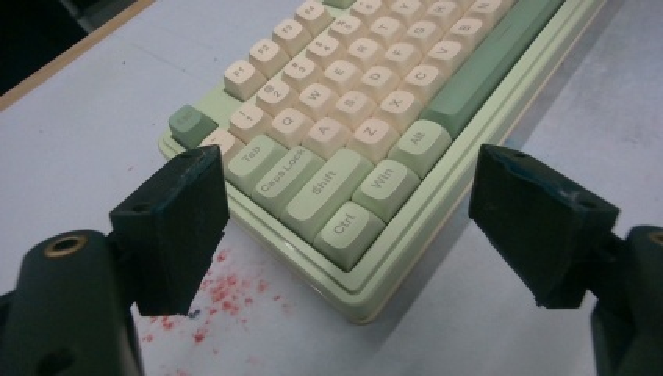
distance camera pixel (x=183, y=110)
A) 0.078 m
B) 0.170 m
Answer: B
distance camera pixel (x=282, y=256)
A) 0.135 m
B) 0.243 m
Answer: A
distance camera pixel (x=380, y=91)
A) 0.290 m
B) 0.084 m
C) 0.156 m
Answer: C
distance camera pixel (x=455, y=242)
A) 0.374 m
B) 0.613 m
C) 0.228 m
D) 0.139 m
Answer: D
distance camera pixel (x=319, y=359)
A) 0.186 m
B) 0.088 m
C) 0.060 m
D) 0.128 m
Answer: D
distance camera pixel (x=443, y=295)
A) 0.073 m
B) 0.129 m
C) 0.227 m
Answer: B
